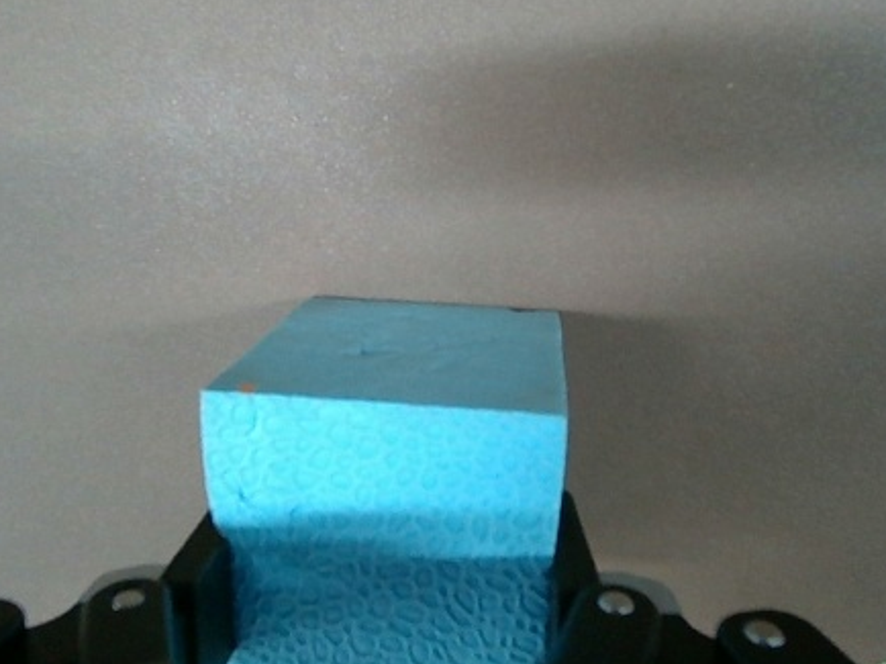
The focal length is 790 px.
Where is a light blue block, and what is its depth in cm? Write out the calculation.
Position in the image: (386, 438)
Edges: (210, 504), (556, 526)
Apparent size = sqrt((556 - 210)**2 + (526 - 504)**2) = 347 px
Actual size ~ 5.9 cm
Distance = focal length * actual size / apparent size = 790 * 5.9 / 347 = 13.4 cm
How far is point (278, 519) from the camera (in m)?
0.134
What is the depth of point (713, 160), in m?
0.170
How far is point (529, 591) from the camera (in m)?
0.130
